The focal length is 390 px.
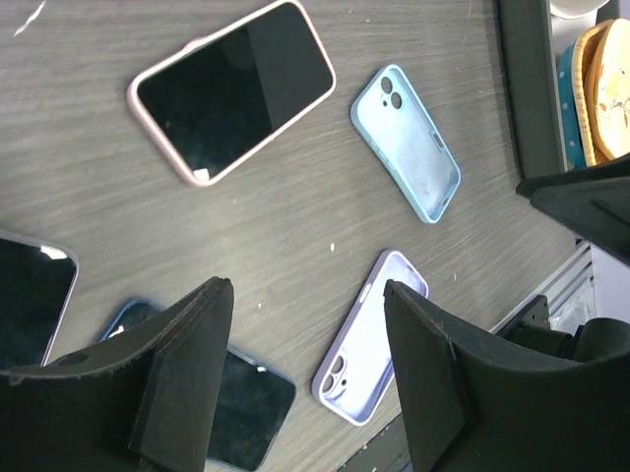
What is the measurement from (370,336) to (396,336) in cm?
23.1

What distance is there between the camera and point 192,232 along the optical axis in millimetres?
254

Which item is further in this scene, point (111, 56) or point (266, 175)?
point (266, 175)

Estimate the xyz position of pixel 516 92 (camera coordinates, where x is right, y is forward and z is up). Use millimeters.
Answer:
(254, 486, 184)

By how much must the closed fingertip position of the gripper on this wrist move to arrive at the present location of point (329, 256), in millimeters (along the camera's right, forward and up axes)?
(15, 176, 3)

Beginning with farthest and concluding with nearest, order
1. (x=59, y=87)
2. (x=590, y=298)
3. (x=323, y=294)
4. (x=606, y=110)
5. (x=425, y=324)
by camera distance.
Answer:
1. (x=590, y=298)
2. (x=606, y=110)
3. (x=323, y=294)
4. (x=59, y=87)
5. (x=425, y=324)

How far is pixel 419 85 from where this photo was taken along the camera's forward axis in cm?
39.1

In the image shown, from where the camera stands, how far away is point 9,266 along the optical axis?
0.190 m

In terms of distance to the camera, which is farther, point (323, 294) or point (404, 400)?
point (323, 294)

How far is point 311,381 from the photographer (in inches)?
12.53

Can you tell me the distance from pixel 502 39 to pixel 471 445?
540 millimetres

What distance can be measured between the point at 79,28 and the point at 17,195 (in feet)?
0.321

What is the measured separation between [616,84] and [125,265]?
0.597 metres

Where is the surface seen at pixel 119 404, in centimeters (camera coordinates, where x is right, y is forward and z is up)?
(-3.2, 6.2, -2.7)

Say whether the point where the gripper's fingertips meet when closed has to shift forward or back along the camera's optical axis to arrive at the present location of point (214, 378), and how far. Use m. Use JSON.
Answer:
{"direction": "back", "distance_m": 0.028}

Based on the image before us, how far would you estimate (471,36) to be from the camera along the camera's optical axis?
44.5cm

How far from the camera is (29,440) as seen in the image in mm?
47

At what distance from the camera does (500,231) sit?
49.8 cm

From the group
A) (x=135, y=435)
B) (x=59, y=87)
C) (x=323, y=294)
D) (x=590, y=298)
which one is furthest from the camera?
(x=590, y=298)

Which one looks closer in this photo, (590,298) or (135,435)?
(135,435)

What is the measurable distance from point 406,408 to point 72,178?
0.206m

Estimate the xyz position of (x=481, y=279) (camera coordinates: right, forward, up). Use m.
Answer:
(0.205, 0.475, -0.051)

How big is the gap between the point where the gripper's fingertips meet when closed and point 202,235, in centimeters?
13.2

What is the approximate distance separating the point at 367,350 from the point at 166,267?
0.640ft

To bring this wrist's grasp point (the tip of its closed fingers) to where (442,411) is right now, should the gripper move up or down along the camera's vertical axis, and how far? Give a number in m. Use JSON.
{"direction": "down", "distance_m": 0.020}

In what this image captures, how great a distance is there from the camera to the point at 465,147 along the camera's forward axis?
1.454 ft

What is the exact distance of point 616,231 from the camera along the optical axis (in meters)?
0.254
